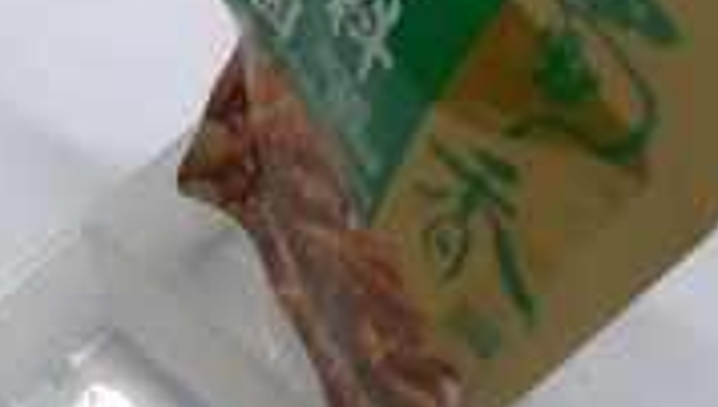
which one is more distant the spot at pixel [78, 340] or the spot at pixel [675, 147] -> My answer is the spot at pixel [78, 340].
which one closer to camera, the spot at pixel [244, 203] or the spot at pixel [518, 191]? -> That's the spot at pixel [518, 191].
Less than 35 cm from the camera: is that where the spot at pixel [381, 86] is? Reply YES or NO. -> YES
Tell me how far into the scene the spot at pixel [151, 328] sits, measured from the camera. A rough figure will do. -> It's about 30 cm away.
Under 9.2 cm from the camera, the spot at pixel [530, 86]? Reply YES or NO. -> NO
